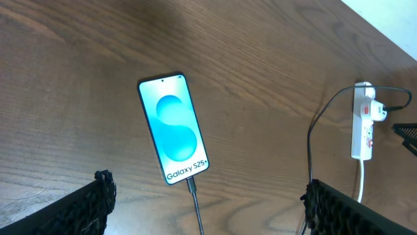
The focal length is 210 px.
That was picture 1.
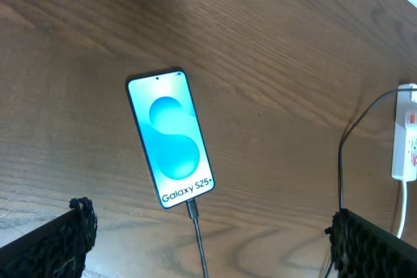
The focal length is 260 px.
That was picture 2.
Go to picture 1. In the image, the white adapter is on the right.
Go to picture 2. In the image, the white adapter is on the right.
